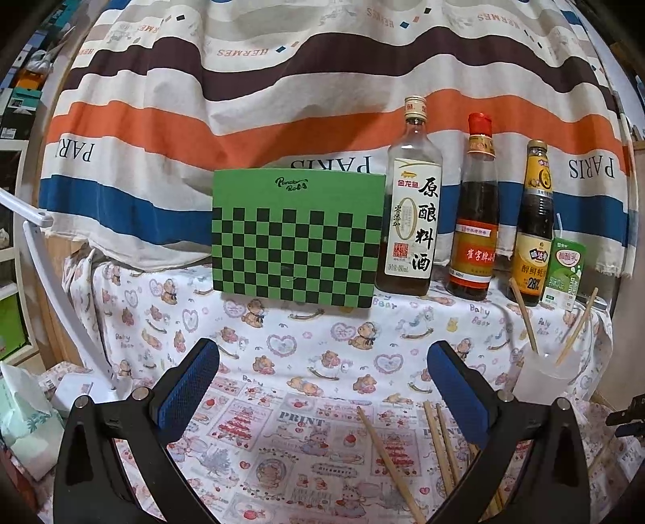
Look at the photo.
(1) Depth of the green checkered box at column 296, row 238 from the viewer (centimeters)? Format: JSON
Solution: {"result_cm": 23.7}
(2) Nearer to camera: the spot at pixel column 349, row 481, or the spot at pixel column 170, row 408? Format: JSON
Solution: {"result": "spot at pixel column 170, row 408"}
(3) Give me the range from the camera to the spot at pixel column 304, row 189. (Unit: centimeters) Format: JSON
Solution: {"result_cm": 22.4}
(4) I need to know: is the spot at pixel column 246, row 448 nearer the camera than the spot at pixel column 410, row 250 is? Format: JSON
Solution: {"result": true}
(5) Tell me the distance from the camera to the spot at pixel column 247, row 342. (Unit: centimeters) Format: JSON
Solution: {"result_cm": 29.4}
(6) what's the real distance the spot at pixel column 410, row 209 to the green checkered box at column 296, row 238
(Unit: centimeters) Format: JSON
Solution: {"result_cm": 13.7}
